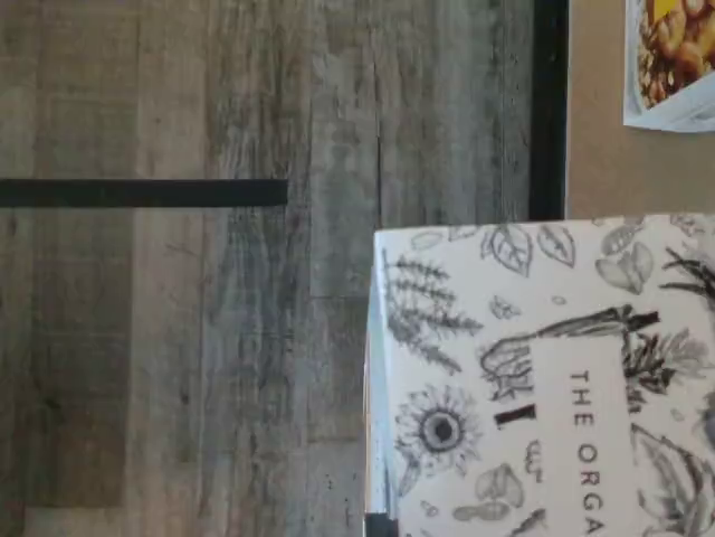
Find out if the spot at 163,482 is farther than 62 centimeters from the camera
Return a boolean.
false
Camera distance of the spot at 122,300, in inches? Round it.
The spot at 122,300 sits about 18 inches away.
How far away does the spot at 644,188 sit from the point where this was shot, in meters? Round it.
0.40 meters, roughly.
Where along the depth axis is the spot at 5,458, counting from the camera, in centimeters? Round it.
Estimated at 44 centimeters.
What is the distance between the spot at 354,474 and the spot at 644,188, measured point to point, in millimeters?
It's about 258 millimeters.
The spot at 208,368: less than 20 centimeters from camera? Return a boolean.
false
